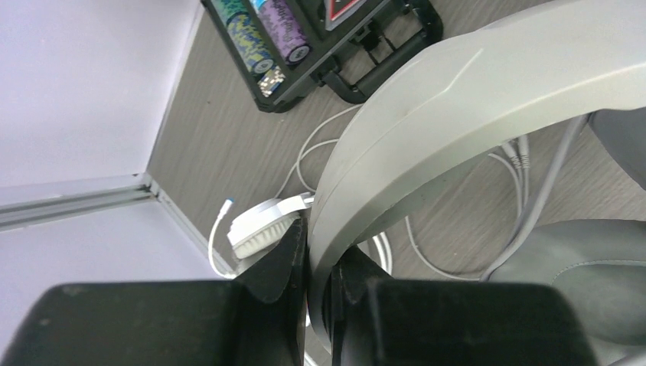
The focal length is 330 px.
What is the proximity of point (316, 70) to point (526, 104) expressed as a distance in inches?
13.72

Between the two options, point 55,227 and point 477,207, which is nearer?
point 477,207

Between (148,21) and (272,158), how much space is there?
29.1 cm

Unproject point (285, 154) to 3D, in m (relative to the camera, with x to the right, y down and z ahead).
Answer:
(-0.055, -0.043, 0.492)

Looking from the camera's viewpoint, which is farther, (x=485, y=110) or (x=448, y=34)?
(x=448, y=34)

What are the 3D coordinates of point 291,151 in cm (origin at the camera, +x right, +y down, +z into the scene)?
(-4.7, -4.5, 48.6)

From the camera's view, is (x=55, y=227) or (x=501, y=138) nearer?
(x=501, y=138)

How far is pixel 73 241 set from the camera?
56.5cm

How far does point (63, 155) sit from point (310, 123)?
0.43 m

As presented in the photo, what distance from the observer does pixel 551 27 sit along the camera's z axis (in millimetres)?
76

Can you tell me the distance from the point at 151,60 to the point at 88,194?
28.7 centimetres

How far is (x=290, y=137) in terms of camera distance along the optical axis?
48.4 centimetres

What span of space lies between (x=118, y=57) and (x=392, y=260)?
0.51 metres

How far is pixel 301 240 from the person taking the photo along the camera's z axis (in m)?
0.10

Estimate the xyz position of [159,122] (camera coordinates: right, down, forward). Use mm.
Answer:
(-319, -119, 642)

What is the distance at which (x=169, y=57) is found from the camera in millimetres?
576

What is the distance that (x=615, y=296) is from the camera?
0.496 ft

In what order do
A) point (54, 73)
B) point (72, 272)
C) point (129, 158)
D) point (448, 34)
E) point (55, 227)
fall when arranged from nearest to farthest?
point (448, 34), point (54, 73), point (72, 272), point (55, 227), point (129, 158)

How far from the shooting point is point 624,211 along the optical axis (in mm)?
305

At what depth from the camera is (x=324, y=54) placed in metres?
0.38

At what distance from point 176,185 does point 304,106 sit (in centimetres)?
32.9

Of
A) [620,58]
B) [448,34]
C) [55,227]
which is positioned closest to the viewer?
[620,58]

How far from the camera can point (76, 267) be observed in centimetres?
53.3
